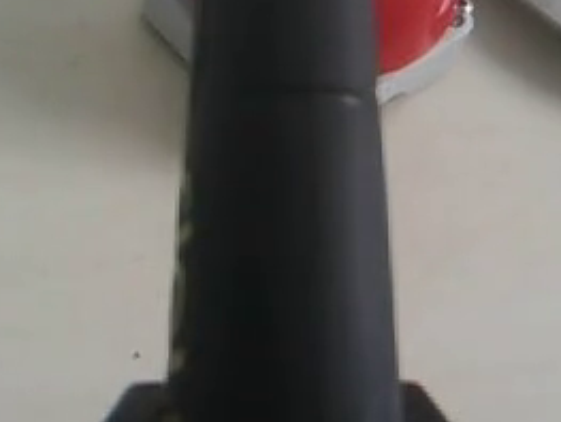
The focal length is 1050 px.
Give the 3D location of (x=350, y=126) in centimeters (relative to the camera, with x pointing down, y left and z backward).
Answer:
(-0.8, -0.7, -10.5)

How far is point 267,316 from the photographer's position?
0.305 ft

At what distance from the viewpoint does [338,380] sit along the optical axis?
3.59 inches

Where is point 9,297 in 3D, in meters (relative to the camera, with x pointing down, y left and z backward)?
(0.026, 0.080, -0.313)

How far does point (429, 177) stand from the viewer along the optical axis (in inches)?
14.08

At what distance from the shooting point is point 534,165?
36.7 cm

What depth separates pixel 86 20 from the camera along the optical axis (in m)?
0.368

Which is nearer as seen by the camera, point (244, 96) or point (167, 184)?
point (244, 96)

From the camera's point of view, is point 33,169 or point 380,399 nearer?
point 380,399

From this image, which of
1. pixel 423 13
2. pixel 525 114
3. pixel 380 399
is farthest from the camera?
pixel 525 114

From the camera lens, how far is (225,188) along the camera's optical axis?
0.331 ft

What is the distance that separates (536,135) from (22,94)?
0.588 ft

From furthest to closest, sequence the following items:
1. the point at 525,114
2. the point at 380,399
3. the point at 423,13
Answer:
the point at 525,114
the point at 423,13
the point at 380,399

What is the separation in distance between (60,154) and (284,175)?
25.0cm

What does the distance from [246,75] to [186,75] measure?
262mm

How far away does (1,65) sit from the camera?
0.353 metres

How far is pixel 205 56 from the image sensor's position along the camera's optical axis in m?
0.111

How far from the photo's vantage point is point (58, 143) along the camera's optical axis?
0.341 meters

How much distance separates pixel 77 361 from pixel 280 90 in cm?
21.7

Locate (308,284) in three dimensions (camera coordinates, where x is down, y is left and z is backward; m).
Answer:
(0.007, -0.002, -0.095)

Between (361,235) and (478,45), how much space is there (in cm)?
30.5

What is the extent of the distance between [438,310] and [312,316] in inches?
9.68

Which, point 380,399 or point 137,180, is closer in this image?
point 380,399
